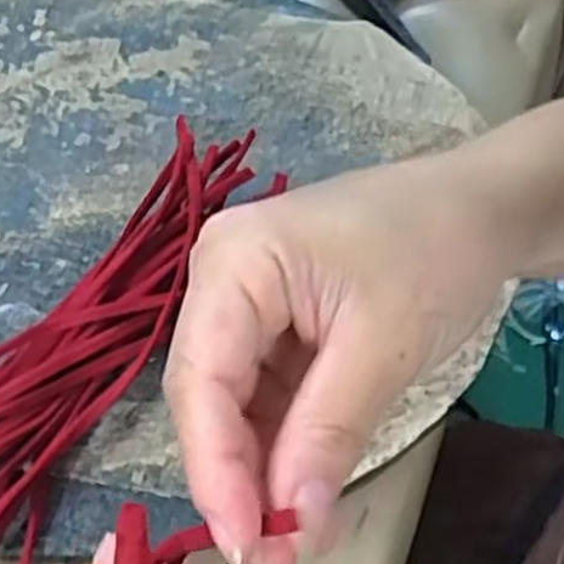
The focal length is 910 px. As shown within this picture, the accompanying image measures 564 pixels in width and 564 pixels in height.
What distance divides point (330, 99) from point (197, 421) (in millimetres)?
251

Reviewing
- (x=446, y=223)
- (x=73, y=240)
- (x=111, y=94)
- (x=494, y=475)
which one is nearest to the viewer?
(x=446, y=223)

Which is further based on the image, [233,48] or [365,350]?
[233,48]

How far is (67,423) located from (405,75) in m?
0.229

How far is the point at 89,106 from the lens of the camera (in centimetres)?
41.4

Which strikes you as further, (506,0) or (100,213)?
(506,0)

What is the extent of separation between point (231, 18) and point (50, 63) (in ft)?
0.304

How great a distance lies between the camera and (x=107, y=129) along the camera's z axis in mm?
408

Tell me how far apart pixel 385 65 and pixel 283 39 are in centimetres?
5.1

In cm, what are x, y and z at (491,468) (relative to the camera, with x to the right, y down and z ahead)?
(10.5, 9.4, 48.2)

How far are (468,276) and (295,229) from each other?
0.047 m

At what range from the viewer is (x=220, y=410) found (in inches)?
8.36

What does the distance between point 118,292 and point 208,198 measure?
0.055 meters

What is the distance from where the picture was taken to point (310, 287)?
22.9 centimetres

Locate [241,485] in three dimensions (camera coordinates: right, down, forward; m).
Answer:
(-0.010, 0.046, 0.210)

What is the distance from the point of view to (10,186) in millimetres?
389

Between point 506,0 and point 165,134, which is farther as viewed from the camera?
point 506,0

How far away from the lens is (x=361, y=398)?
8.80 inches

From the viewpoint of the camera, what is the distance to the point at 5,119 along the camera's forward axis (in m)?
0.405

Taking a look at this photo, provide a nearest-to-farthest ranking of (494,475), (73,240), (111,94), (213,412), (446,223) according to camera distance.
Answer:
1. (213,412)
2. (446,223)
3. (73,240)
4. (111,94)
5. (494,475)

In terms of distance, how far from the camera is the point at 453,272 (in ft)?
0.774

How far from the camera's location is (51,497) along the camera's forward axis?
32.4cm

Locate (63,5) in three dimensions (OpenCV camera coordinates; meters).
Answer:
(-0.109, -0.139, 0.444)
